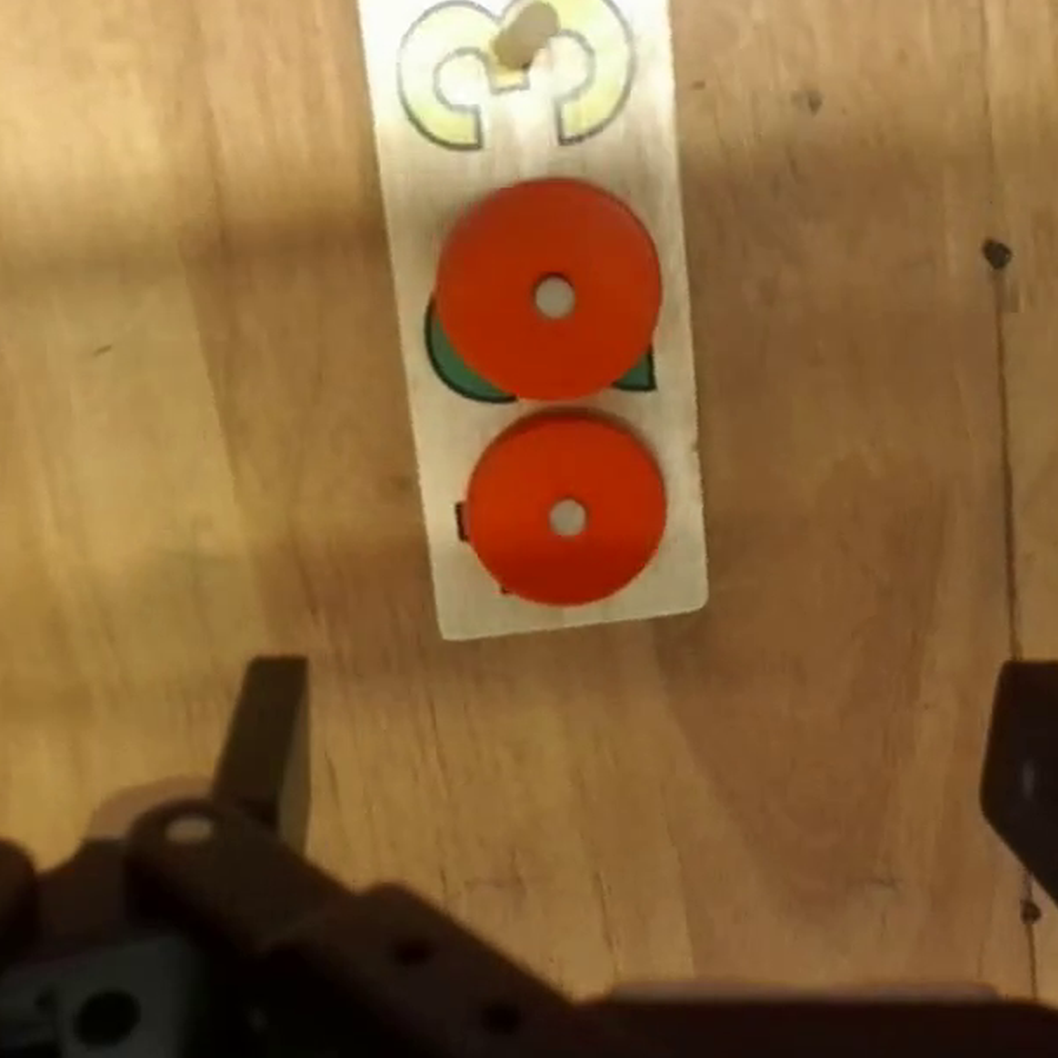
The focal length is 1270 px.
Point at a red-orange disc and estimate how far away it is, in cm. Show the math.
Position in the image: (551, 344)
Endpoints: (435, 289), (661, 289)
Span in pixels = 661 − 435 = 226 px
True span ≈ 3.7 cm
Distance = focal length × true span / span in pixels = 1270 × 3.7 / 226 = 20.8 cm
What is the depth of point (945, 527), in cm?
25.6
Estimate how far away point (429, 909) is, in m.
0.097
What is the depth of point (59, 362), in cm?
24.5
